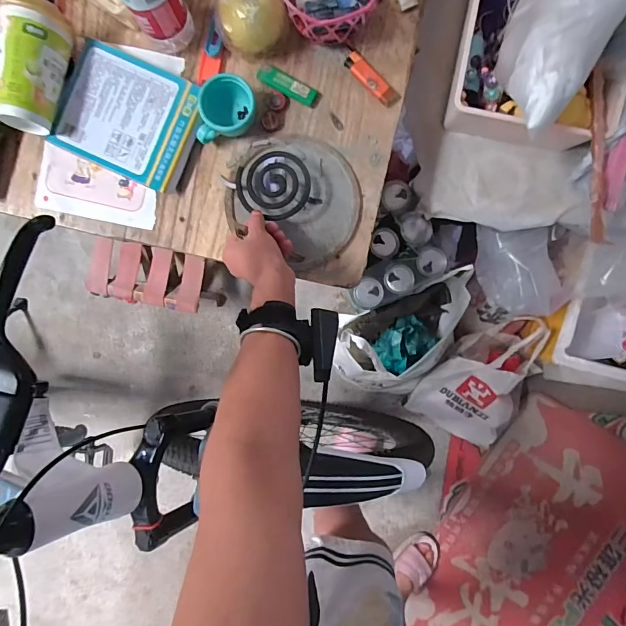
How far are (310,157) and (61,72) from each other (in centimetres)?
31.6

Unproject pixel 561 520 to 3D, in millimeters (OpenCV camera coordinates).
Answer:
(653, 547, 1079)

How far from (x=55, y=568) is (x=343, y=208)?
3.979 feet

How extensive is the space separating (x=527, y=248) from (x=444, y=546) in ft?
2.690

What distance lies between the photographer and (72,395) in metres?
1.070

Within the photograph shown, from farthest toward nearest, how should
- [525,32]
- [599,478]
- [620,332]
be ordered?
[599,478] → [620,332] → [525,32]

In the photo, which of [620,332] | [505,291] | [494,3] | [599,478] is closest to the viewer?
[494,3]

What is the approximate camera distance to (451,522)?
109.2cm

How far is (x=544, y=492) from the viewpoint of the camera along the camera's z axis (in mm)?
1077

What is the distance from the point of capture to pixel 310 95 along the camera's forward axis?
0.531m

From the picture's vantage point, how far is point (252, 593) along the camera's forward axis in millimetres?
174

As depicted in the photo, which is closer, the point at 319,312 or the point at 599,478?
the point at 319,312

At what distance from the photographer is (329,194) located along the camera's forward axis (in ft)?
1.795

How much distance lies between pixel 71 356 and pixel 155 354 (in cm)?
21.6

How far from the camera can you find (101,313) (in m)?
1.070

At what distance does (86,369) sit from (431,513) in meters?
0.992

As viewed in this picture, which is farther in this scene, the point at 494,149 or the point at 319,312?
the point at 494,149

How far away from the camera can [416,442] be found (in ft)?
2.470

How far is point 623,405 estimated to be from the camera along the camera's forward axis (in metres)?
1.040

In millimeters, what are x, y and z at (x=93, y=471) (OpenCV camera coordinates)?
(-236, 171, 442)

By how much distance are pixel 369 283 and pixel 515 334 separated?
1.423ft

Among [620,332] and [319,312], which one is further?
[620,332]

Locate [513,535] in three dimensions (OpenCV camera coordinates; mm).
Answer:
(537, 596, 1095)
